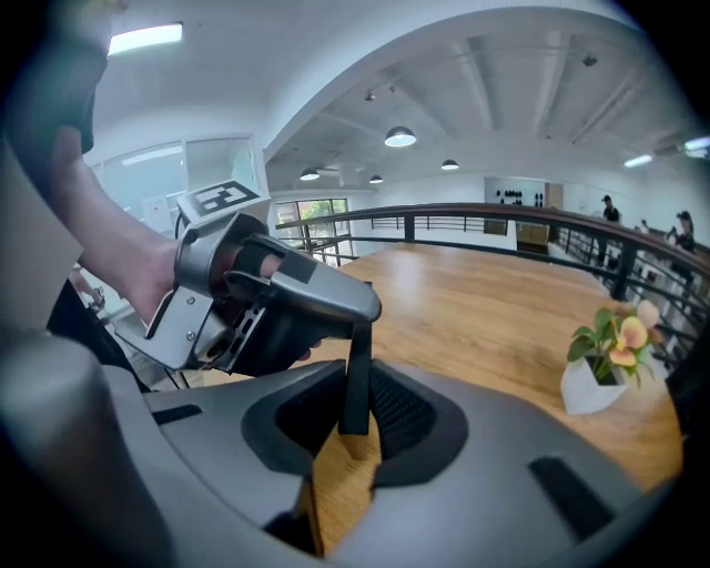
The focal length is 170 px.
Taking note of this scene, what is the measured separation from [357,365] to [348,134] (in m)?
5.078

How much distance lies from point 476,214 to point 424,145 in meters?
5.259

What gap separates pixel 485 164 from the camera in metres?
3.699

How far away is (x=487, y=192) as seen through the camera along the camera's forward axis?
167.93 inches

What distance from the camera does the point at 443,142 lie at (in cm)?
382.2

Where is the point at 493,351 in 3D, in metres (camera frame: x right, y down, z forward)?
(0.220, 0.115, 0.214)

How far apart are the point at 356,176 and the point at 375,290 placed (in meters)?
5.913

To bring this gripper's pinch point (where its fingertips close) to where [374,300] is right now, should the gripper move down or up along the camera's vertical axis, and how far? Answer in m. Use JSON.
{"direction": "up", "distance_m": 0.039}

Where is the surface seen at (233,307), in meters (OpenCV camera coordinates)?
(-0.101, 0.023, 0.119)

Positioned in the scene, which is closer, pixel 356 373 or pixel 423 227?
pixel 356 373

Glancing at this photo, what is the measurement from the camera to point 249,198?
11.2 centimetres

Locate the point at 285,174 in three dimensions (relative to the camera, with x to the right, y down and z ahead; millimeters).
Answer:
(-2006, -2979, 4073)

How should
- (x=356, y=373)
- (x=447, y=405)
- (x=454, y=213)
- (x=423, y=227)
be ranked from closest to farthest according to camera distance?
(x=447, y=405)
(x=356, y=373)
(x=454, y=213)
(x=423, y=227)

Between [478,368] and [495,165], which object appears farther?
[495,165]

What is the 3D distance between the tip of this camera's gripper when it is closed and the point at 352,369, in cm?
0.9

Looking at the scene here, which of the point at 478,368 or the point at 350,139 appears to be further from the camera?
the point at 350,139

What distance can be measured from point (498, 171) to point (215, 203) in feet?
21.155

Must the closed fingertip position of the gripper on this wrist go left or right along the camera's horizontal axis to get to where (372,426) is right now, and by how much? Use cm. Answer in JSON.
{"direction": "right", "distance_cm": 2.4}

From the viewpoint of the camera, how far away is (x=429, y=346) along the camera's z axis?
0.252 metres

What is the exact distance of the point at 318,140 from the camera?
350.2 centimetres

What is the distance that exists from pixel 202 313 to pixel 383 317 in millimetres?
304

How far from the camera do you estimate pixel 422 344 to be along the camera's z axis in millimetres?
259

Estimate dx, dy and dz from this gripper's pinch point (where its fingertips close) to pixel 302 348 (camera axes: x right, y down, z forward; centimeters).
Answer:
(-3.8, 0.4, 2.1)

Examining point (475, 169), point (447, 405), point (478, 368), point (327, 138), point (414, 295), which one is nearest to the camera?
point (447, 405)

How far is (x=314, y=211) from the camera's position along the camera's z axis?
17.945 feet

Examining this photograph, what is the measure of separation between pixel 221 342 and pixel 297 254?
0.254 ft

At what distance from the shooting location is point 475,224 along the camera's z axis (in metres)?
4.697
